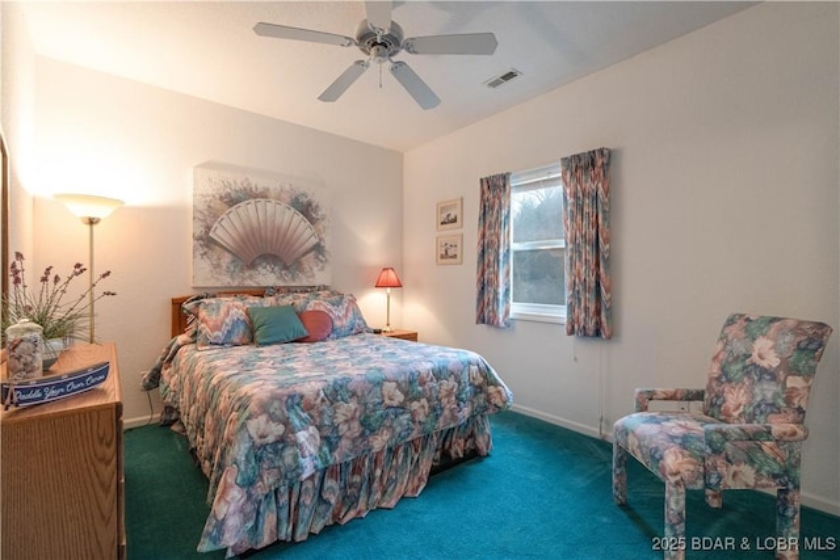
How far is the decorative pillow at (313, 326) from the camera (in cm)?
310.2
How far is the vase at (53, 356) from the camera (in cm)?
151.8
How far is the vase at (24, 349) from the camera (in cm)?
123.4
